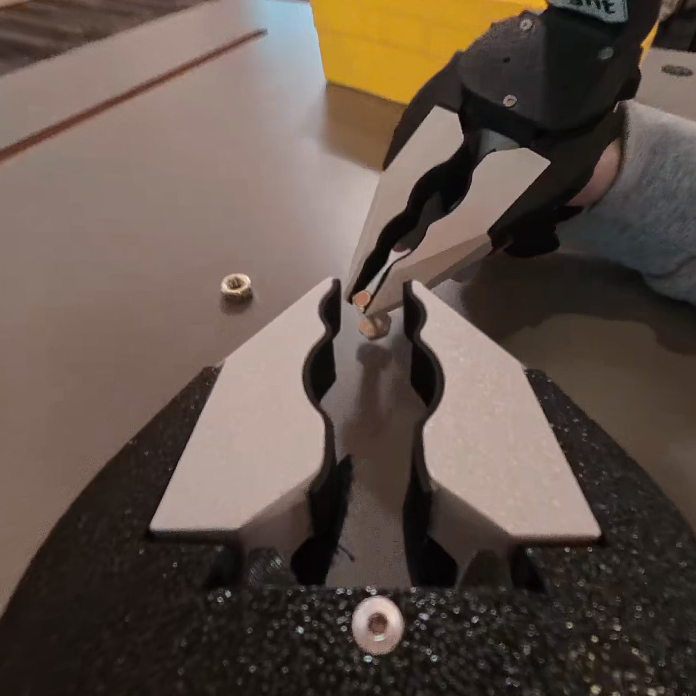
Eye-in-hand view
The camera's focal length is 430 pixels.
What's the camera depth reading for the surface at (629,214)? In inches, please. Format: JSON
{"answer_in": 8.8}
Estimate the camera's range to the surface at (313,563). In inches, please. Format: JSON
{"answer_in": 6.7}
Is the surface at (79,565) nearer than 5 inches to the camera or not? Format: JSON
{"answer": true}
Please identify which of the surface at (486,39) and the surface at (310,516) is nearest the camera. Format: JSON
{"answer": "surface at (310,516)"}
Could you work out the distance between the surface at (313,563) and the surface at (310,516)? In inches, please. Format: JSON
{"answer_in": 4.4}
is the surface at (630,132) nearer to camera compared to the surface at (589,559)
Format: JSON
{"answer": false}
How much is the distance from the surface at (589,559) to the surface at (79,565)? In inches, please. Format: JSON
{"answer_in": 2.8}
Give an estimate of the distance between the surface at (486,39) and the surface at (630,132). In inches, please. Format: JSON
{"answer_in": 3.6}
